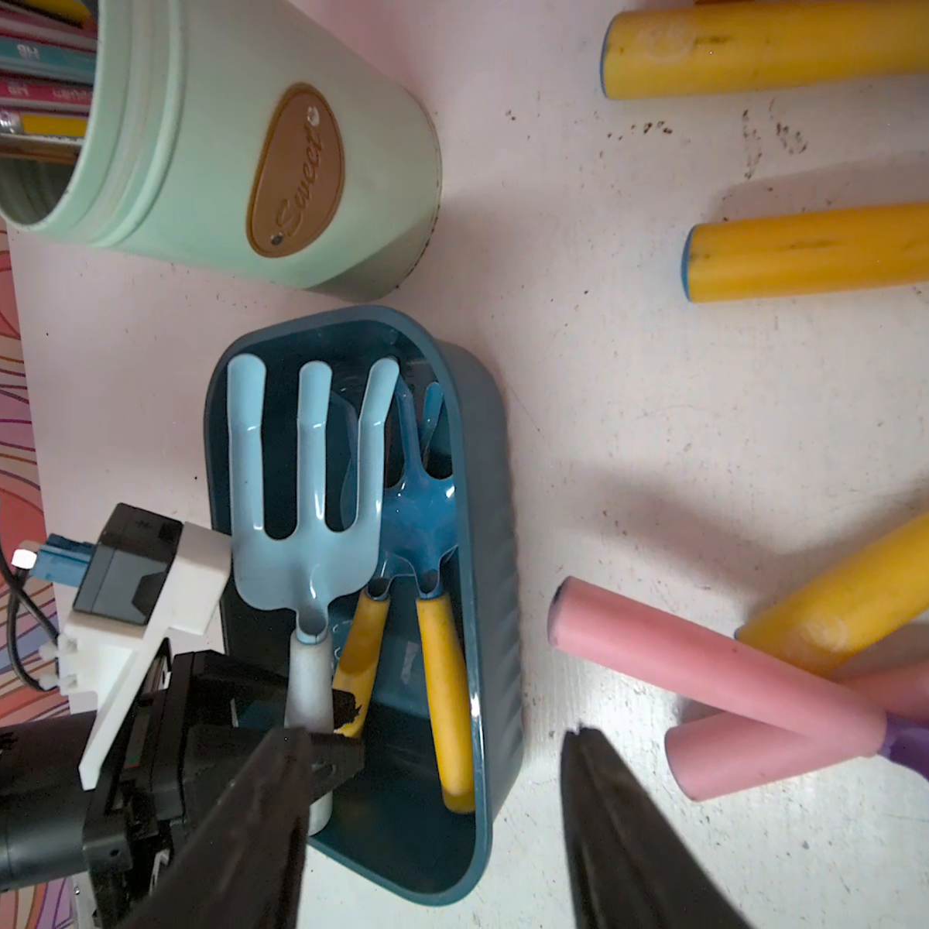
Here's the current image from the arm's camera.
the pale blue rake seen at (311, 484) left-right offset relative to the gripper	Left 64 mm
the pale blue rake seen at (311, 484) forward separation from the gripper tips along the approach axis	148 mm
